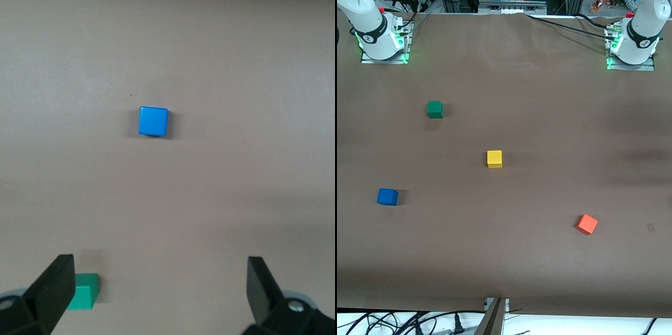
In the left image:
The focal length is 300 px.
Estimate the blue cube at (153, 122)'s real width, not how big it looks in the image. Best guess: 53 mm.
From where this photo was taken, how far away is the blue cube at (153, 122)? It's 527 mm away.
